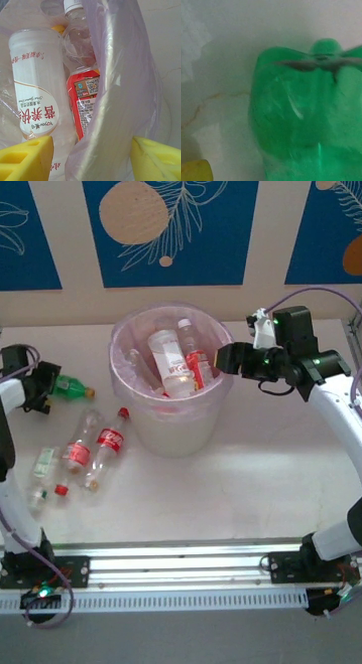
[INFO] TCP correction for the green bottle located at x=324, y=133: 0.006m to the right / 0.027m up
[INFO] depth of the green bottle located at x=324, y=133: 0.072m
